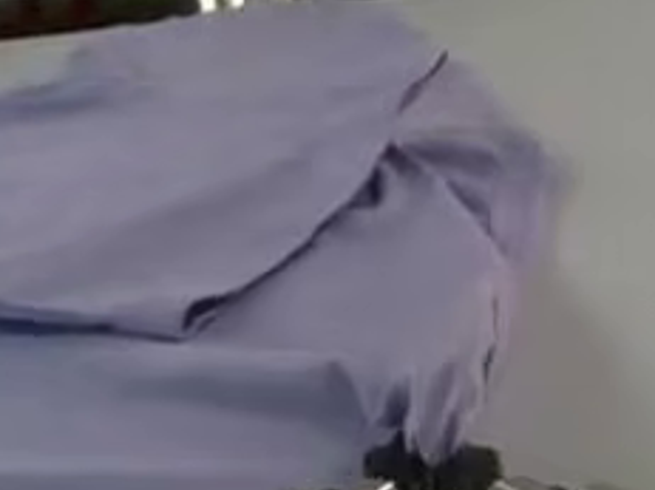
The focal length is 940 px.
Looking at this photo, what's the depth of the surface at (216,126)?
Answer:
Around 42.3 cm
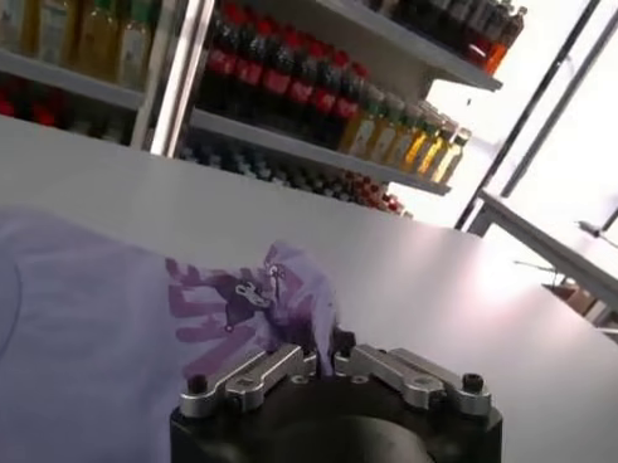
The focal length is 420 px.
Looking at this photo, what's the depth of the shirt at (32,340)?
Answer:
Around 20.1 cm
